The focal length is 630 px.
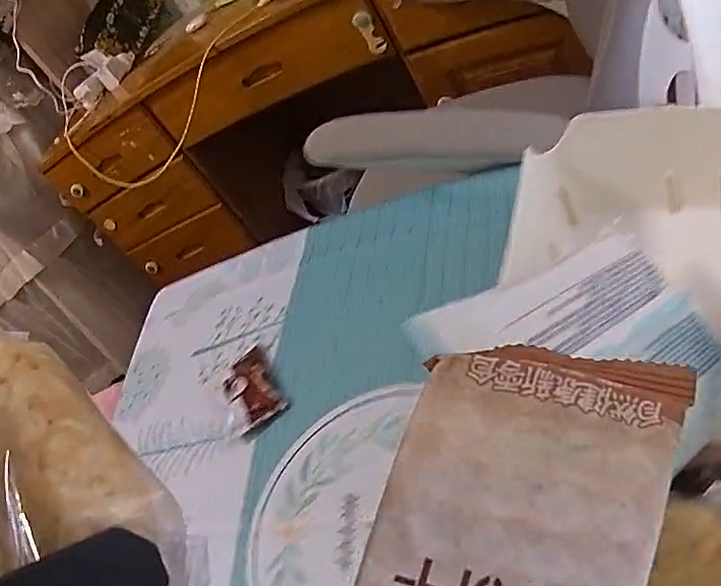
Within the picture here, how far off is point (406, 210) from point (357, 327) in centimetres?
12.4

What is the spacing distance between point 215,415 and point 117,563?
40.7 cm

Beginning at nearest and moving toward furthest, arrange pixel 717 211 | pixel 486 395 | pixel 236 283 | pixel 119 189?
pixel 486 395, pixel 717 211, pixel 236 283, pixel 119 189

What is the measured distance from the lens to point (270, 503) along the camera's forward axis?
40.4 centimetres

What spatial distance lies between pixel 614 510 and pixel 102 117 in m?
1.339

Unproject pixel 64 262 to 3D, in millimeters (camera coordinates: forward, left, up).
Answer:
(1458, 749, 120)

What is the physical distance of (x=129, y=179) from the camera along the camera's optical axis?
1.317 m

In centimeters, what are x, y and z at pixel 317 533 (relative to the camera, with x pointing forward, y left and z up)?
(36.8, 3.0, -14.8)

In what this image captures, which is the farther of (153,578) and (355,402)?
(355,402)

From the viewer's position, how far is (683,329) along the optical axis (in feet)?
0.907

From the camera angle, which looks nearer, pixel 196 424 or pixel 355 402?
pixel 355 402

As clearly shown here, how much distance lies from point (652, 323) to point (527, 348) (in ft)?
0.582

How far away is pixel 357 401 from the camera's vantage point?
16.57 inches

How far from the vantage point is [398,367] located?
0.423 metres

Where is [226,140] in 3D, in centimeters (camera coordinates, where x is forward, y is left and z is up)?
(139.5, 31.3, 36.2)

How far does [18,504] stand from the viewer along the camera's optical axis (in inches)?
4.35

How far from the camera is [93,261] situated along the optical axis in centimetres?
152.2

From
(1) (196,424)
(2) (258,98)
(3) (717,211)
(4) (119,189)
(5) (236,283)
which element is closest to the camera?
(3) (717,211)

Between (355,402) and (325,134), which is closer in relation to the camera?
(355,402)

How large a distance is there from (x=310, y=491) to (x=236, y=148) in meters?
1.181

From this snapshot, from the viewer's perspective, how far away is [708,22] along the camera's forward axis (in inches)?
14.84

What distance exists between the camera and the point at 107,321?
155.2 centimetres

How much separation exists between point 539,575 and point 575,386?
1.58 inches
